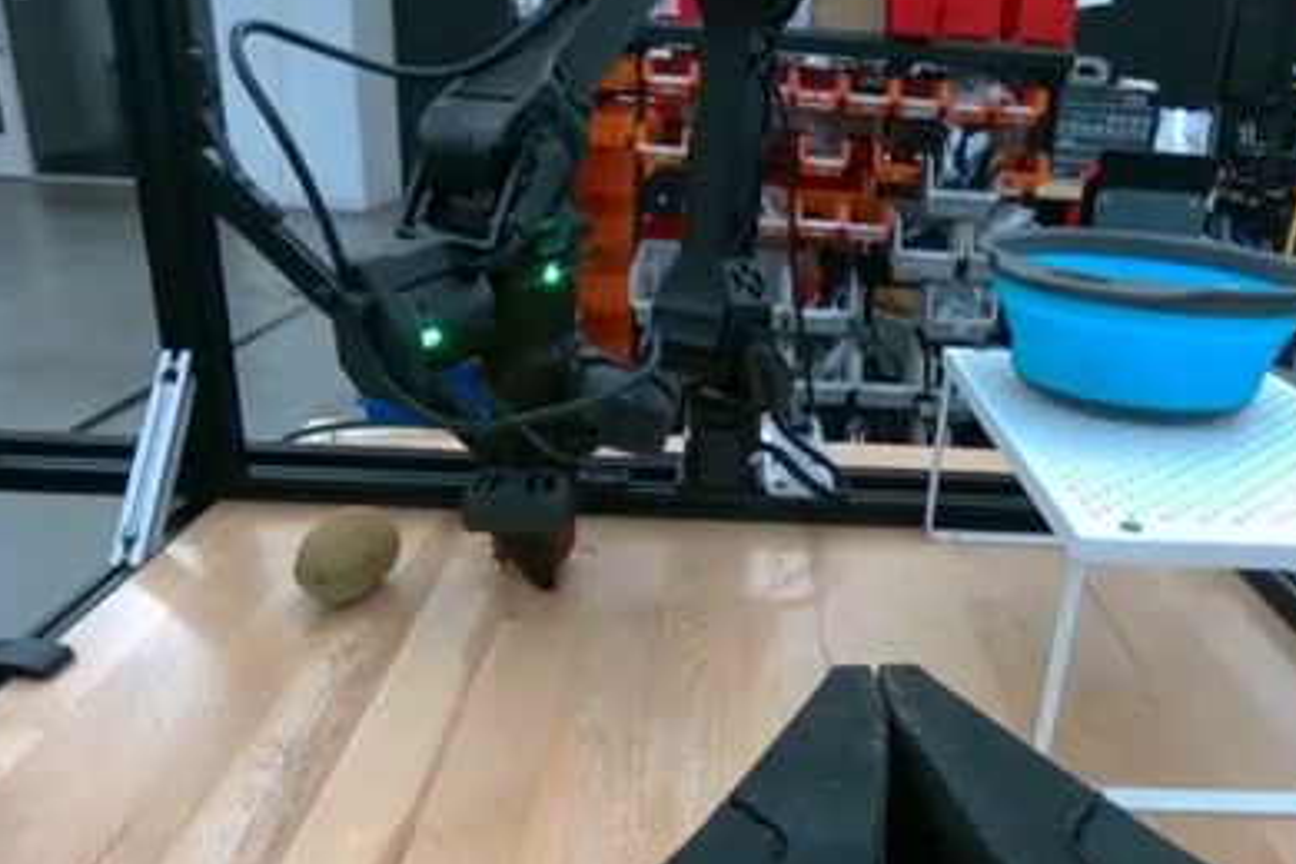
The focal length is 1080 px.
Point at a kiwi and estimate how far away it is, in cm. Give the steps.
Position in the image: (350, 546)
Opposite edges: (308, 593), (385, 516)
Span in the image = √((385 − 308)² + (593 − 516)²) = 109 px
True span ≈ 6.4 cm
Distance = focal length × true span ÷ span in the image = 1080 × 6.4 ÷ 109 = 63.4 cm
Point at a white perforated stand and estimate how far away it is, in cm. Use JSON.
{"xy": [1274, 490], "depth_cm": 50.1}
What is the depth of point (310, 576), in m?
0.613
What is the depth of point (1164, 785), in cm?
51.1
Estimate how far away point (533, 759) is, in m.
0.503
